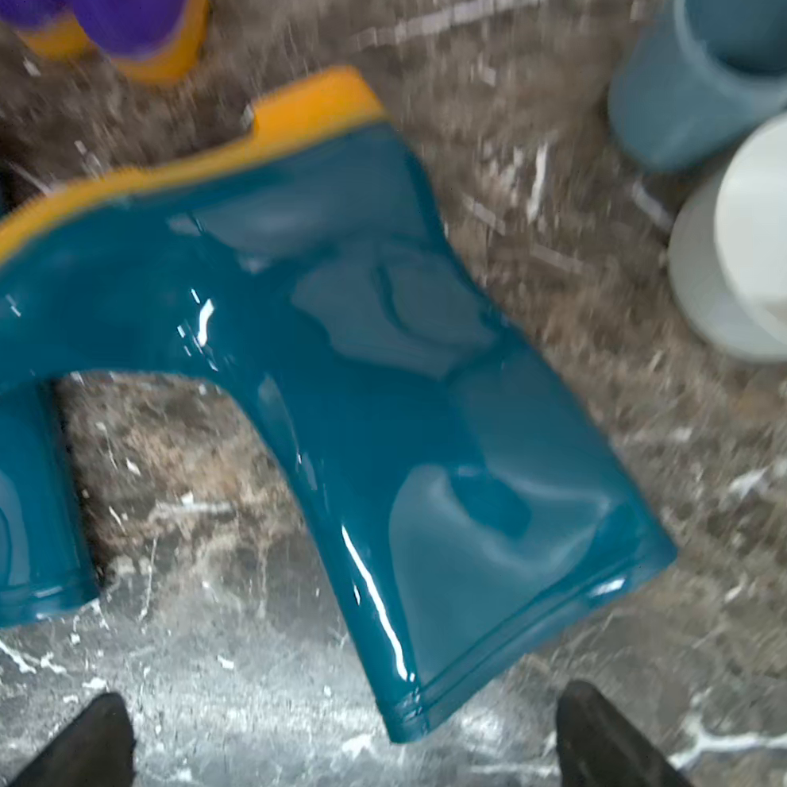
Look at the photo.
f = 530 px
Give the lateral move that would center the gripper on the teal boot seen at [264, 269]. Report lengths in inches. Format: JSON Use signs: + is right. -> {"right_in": -1.5}
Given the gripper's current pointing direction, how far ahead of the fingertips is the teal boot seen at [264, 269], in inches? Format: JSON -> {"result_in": 7.4}
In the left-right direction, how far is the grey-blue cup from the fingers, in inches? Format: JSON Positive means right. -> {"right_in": 8.0}
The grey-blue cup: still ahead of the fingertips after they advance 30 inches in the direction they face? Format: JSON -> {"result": false}
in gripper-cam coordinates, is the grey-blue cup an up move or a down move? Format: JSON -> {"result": "up"}
